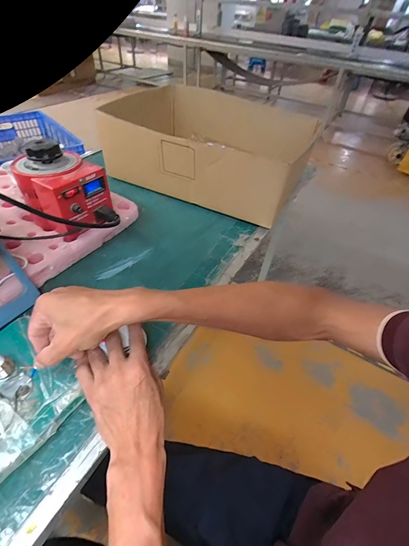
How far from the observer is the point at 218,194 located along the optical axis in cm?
62.8

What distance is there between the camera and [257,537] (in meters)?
0.40

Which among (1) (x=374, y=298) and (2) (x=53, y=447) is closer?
(2) (x=53, y=447)

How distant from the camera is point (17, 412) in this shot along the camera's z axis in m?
0.31

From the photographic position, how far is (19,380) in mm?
336

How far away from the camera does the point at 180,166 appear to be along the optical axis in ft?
1.94

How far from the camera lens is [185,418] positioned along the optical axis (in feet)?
3.28

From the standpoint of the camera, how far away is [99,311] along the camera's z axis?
0.29 metres

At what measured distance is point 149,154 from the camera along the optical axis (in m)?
0.61

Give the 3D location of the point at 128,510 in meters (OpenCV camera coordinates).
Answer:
(-0.071, 0.221, 0.255)

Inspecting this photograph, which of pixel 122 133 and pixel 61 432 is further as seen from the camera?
pixel 122 133

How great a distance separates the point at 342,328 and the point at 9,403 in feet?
1.28

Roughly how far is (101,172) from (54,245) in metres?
0.15

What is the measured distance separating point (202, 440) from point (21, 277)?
0.85m

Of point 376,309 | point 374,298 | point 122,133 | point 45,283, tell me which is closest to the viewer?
point 376,309

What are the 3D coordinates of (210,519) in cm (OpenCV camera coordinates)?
(1.0, 37.8, 42.1)

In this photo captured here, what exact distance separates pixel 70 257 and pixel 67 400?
24.6cm

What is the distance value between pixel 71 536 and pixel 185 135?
100.2 cm

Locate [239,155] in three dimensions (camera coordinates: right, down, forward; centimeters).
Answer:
(7.0, -23.6, 54.9)

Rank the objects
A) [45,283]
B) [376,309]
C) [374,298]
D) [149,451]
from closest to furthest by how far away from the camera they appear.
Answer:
[149,451], [376,309], [45,283], [374,298]

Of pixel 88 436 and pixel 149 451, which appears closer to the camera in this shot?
pixel 149 451

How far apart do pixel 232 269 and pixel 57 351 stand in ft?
1.04

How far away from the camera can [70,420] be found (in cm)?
32.8
